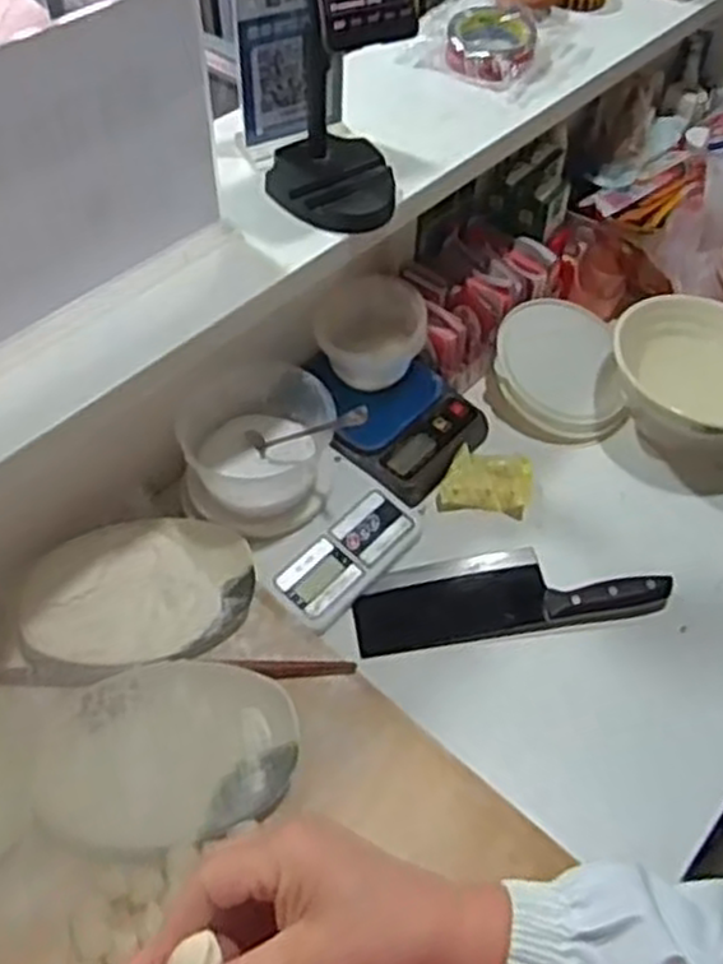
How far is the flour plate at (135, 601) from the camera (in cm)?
82.9
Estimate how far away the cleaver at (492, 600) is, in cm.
88.2
